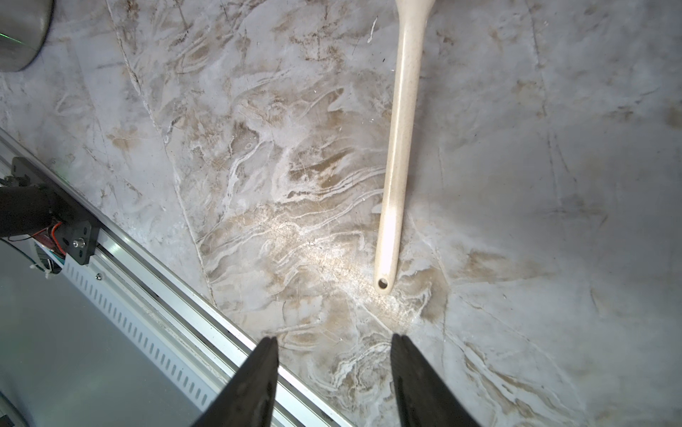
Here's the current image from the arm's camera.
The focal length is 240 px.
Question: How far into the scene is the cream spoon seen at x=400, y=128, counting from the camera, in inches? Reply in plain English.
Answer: Seen from the camera, the cream spoon seen at x=400, y=128 lies at a depth of 6.7 inches.

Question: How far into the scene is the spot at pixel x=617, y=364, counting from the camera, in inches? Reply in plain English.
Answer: Seen from the camera, the spot at pixel x=617, y=364 lies at a depth of 6.6 inches.

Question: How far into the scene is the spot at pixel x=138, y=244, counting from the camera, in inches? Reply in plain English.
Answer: Seen from the camera, the spot at pixel x=138, y=244 lies at a depth of 12.3 inches.

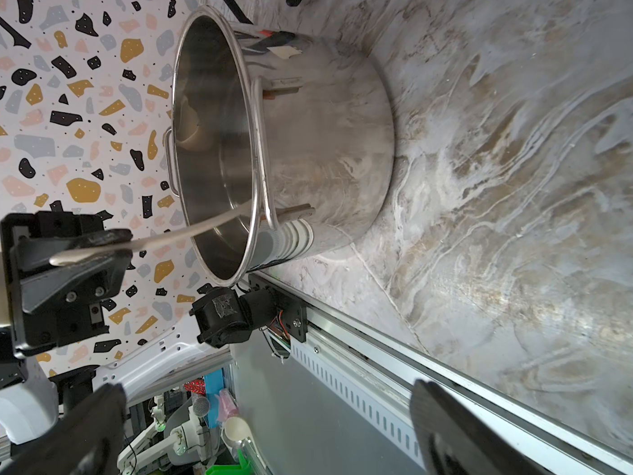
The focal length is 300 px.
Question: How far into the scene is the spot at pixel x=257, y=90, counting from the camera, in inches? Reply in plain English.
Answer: Seen from the camera, the spot at pixel x=257, y=90 lies at a depth of 8.5 inches.

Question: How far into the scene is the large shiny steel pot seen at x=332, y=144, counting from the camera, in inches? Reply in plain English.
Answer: Seen from the camera, the large shiny steel pot seen at x=332, y=144 lies at a depth of 10.7 inches.

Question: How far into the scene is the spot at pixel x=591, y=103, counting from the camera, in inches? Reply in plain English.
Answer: Seen from the camera, the spot at pixel x=591, y=103 lies at a depth of 8.4 inches.

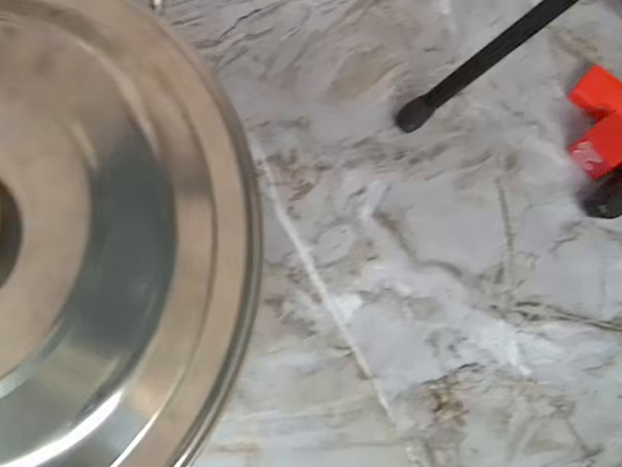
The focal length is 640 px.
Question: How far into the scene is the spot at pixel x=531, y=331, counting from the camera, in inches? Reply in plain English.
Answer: Seen from the camera, the spot at pixel x=531, y=331 lies at a depth of 17.6 inches.

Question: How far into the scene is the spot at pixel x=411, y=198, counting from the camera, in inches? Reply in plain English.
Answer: Seen from the camera, the spot at pixel x=411, y=198 lies at a depth of 18.1 inches.

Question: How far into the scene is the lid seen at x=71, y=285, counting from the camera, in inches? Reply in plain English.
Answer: Seen from the camera, the lid seen at x=71, y=285 lies at a depth of 9.8 inches.

